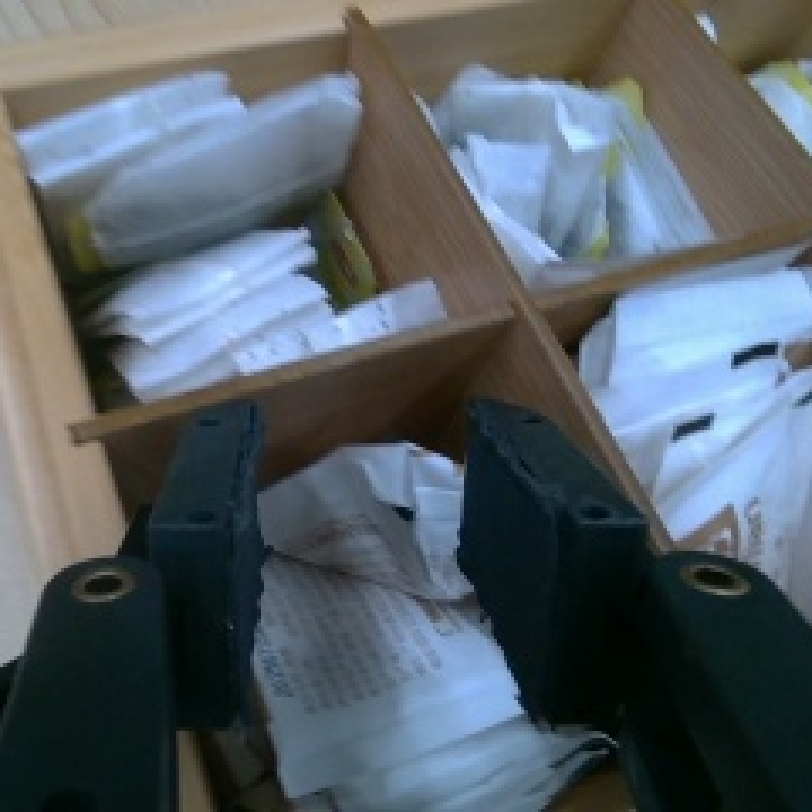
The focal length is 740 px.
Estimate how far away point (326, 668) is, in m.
0.120
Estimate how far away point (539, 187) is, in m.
0.150
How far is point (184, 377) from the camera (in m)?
0.129
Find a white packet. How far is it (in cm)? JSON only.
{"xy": [214, 184], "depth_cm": 14.0}
